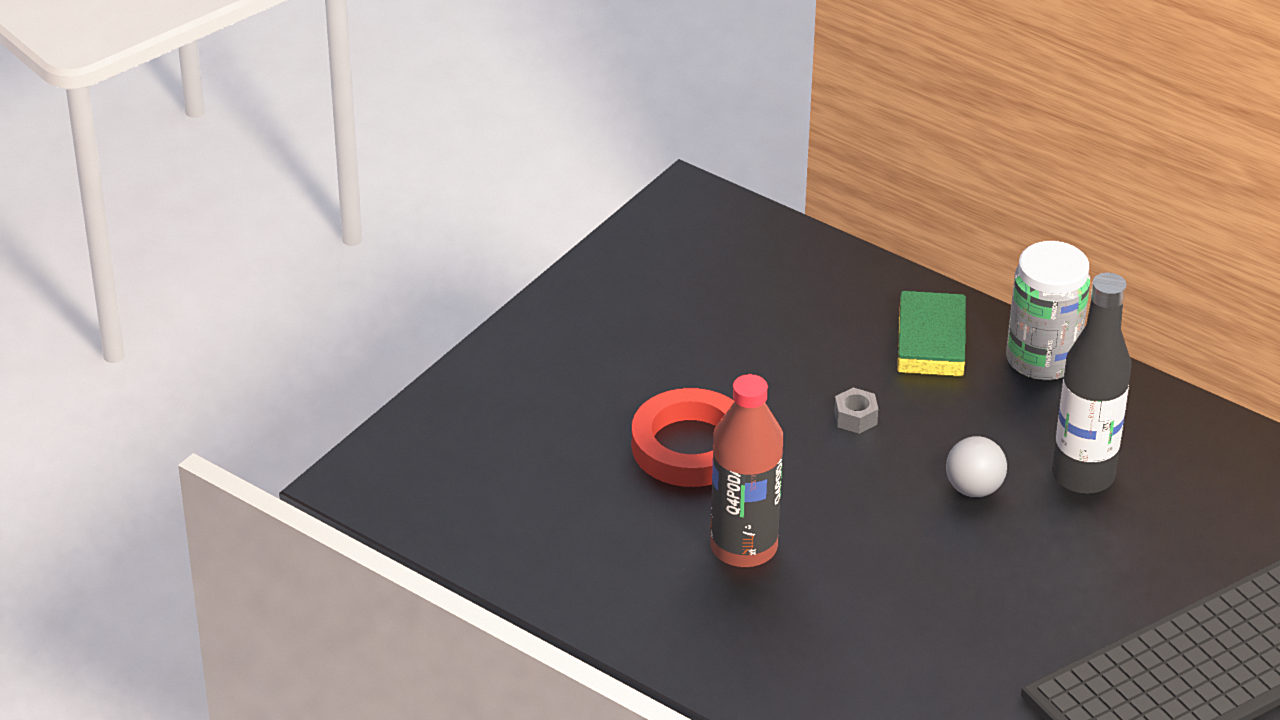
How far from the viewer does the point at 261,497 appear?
8.940 feet

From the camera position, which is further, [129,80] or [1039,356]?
[129,80]

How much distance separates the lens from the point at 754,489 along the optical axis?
2759 mm

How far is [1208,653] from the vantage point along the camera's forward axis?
2.72 metres

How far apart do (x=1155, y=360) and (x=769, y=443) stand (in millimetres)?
829

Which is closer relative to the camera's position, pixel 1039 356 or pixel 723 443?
pixel 723 443

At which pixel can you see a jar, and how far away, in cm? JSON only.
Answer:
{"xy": [1047, 308], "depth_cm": 295.6}

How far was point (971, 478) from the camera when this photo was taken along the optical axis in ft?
9.38

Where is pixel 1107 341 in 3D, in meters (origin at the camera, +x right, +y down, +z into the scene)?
(0.424, -0.017, 2.795)

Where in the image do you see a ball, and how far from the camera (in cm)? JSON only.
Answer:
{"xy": [976, 466], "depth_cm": 285.6}

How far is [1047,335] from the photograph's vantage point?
117.23 inches

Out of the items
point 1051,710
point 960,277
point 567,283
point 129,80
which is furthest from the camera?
point 129,80

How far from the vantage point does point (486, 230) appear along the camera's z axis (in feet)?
13.74

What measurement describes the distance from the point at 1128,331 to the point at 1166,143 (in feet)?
0.87

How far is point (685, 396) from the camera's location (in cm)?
296.4

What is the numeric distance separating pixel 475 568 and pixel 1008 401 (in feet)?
1.84

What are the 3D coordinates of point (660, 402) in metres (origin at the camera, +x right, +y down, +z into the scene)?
(0.020, 0.041, 2.957)

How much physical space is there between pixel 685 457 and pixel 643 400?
0.12 m

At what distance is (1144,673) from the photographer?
8.857ft
